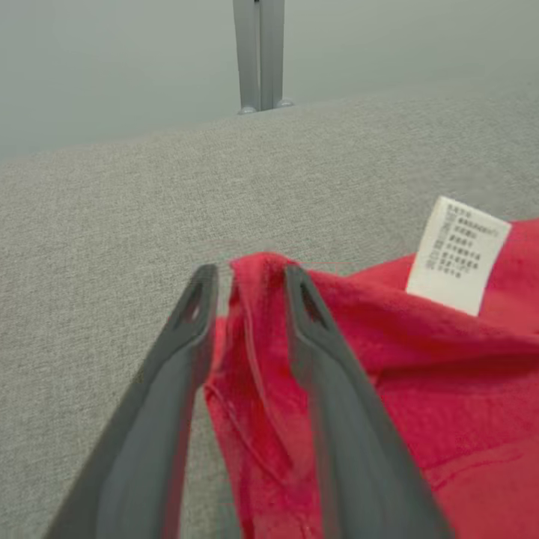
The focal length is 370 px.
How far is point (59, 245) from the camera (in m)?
0.213
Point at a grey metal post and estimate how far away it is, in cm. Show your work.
Location: (259, 52)
Edge pixels: (237, 55), (283, 55)
Size in the image = 283 − 237 = 46 px
Physical size ≈ 7.5 cm
Distance from the camera = focal length × physical size ÷ size in the image = 370 × 7.5 ÷ 46 = 60.3 cm
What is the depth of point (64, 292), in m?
0.187
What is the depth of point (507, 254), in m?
0.167
